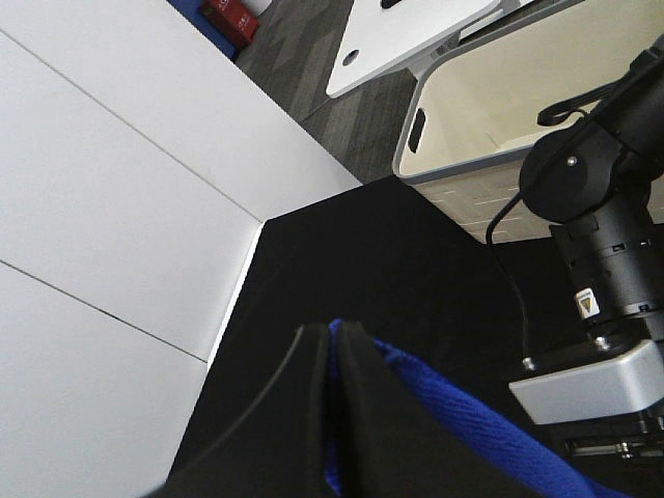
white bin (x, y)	497,115
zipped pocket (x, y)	zipped pocket not visible
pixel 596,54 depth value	73.1 cm
